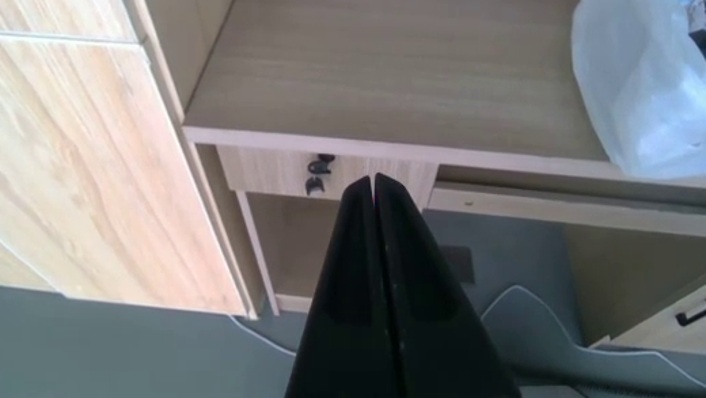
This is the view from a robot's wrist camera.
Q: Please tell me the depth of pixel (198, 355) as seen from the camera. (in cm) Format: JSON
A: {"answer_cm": 106.4}
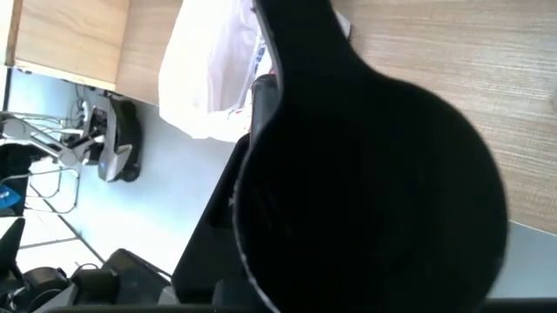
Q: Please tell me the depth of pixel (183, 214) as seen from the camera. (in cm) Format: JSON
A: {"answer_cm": 172.6}
